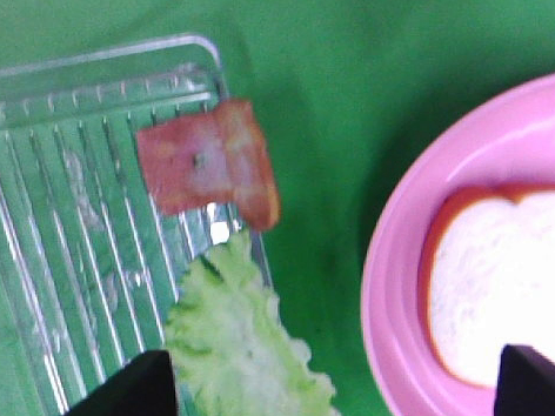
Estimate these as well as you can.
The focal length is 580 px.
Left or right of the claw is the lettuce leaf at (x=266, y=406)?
Left
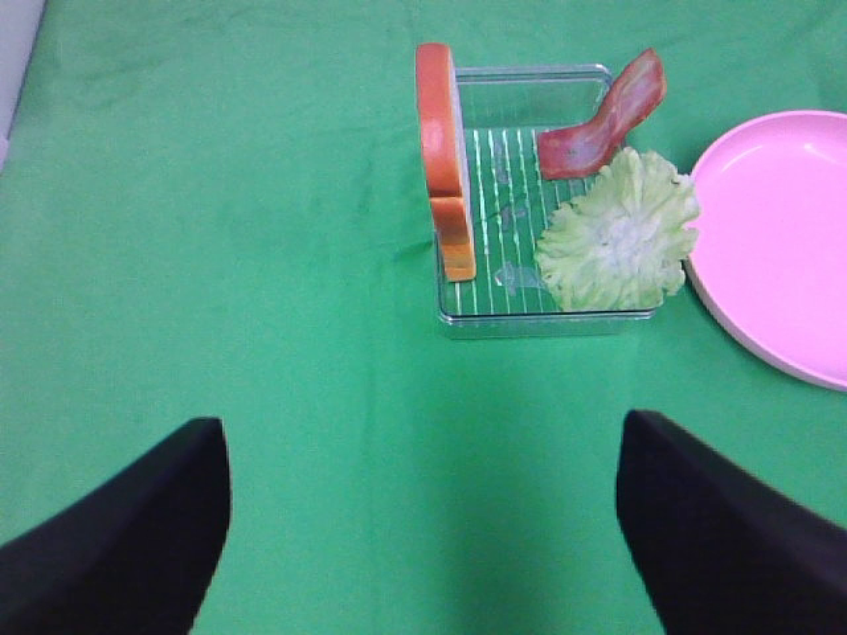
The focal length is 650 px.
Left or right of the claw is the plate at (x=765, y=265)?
Right
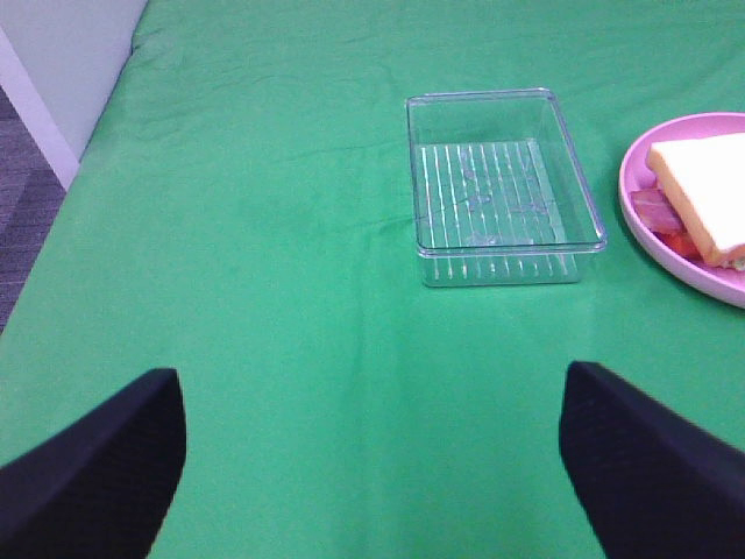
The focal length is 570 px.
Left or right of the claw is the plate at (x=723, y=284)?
Right
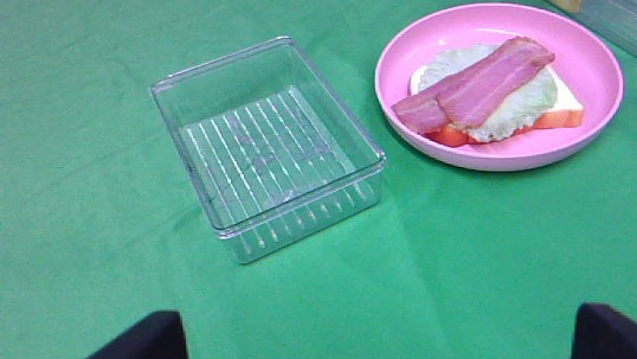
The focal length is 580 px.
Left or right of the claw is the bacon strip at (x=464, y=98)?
Right
